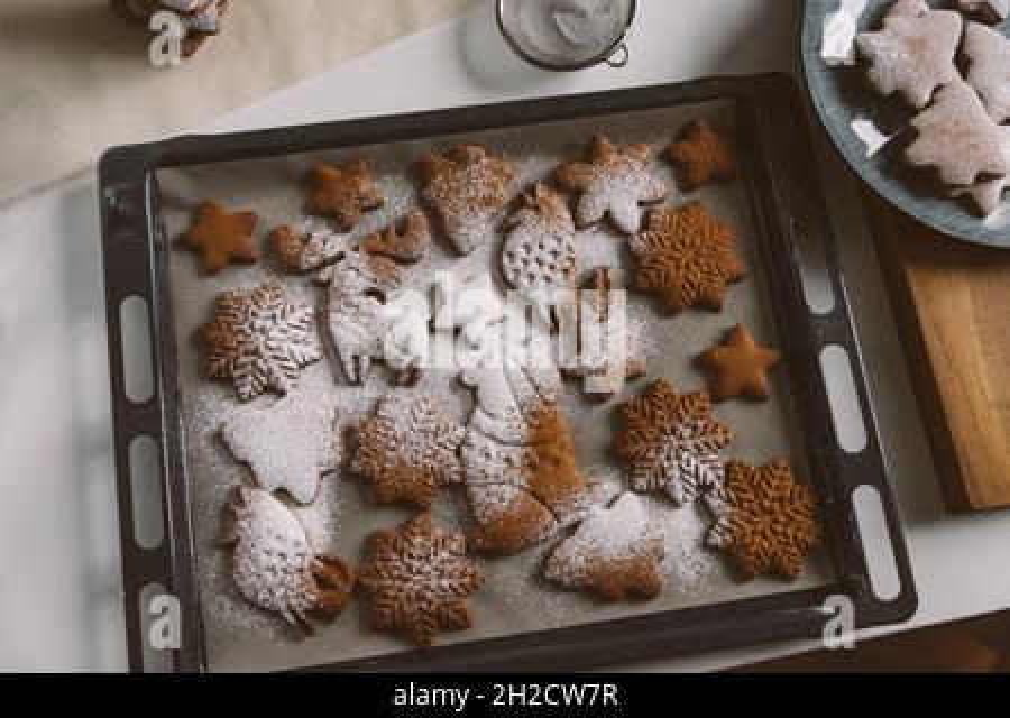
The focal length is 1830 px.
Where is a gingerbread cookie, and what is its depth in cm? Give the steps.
Position in the image: (519, 458)
Endpoints: (510, 357), (526, 548)
Span in pixels = √((526 - 510)² + (548 - 357)²) = 192 px
Real span ≈ 11.4 cm
Distance from the camera = focal length × real span / span in pixels = 1830 × 11.4 / 192 = 108.7 cm
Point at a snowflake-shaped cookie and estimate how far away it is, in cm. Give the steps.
Position in the image: (418, 580)
Endpoints: (405, 526), (434, 638)
Span in pixels = √((434 - 405)² + (638 - 526)²) = 116 px
Real span ≈ 6.8 cm
Distance from the camera = focal length × real span / span in pixels = 1830 × 6.8 / 116 = 107.3 cm
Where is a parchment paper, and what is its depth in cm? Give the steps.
Position in the image: (591, 420)
Endpoints: (187, 427), (786, 373)
Span in pixels = √((786 - 187)² + (427 - 373)²) = 601 px
Real span ≈ 36.0 cm
Distance from the camera = focal length × real span / span in pixels = 1830 × 36.0 / 601 = 109.6 cm
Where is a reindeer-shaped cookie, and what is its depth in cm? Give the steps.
Position in the image: (357, 283)
Endpoints: (353, 241), (364, 382)
Span in pixels = √((364 - 353)² + (382 - 241)²) = 141 px
Real span ≈ 8.6 cm
Distance from the camera = focal length × real span / span in pixels = 1830 × 8.6 / 141 = 111.6 cm
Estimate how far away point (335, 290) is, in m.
1.111
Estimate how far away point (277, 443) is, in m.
1.087
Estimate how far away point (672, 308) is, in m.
1.115
